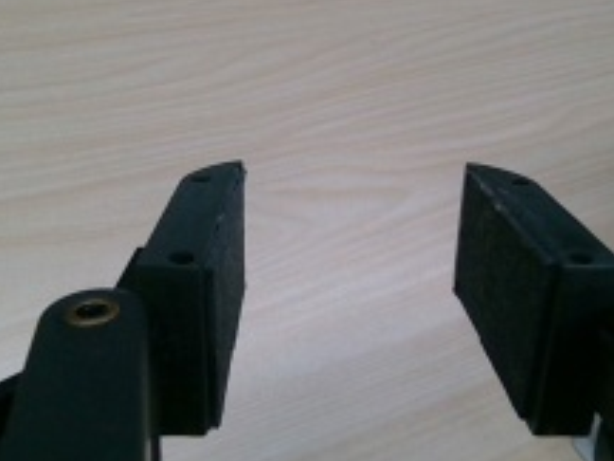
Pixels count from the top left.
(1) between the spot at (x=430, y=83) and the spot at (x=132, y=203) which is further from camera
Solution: the spot at (x=430, y=83)
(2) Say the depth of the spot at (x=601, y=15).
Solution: 46.7 centimetres
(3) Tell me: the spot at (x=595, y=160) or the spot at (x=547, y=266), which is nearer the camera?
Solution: the spot at (x=547, y=266)
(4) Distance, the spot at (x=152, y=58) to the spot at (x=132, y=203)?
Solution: 11.2 centimetres
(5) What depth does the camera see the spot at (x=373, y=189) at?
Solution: 31.8 centimetres
